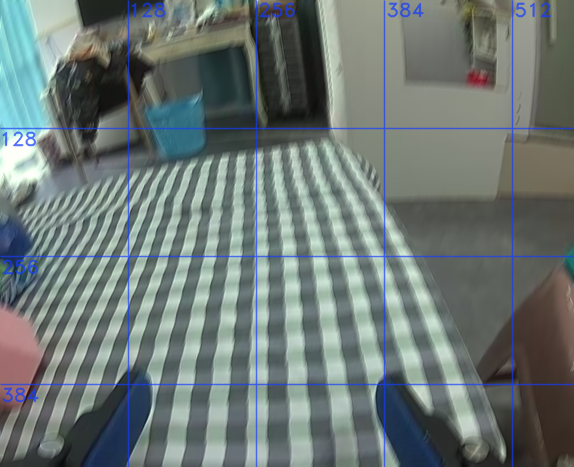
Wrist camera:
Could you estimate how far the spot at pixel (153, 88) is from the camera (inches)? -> about 88.2 inches
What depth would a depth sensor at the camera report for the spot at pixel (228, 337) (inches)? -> about 7.3 inches
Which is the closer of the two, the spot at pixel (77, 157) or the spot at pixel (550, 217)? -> the spot at pixel (550, 217)
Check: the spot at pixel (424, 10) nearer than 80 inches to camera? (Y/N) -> Y
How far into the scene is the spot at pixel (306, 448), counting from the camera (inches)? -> about 5.0 inches
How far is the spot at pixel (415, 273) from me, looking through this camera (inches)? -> about 8.3 inches
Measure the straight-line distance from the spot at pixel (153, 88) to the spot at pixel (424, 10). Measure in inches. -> about 76.4 inches
